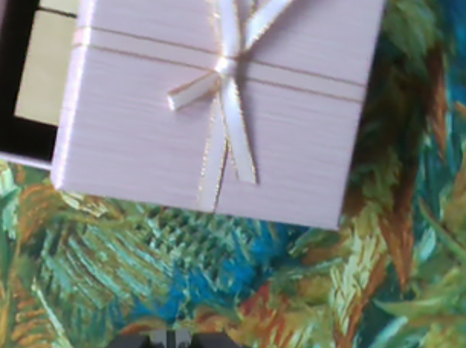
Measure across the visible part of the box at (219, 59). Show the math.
True size ≈ 14.9 cm
Edges: (77, 29), (364, 90)
Apparent size = √((364 − 77)² + (90 − 29)²) = 293 px
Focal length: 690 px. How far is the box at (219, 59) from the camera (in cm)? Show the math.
Depth = focal length × true size / apparent size = 690 × 14.9 / 293 = 35.1 cm
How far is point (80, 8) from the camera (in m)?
0.340
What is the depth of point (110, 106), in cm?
32.7
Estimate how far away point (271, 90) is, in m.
0.346
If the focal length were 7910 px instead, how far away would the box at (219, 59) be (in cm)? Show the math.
Depth = focal length × true size / apparent size = 7910 × 14.9 / 293 = 402.2 cm
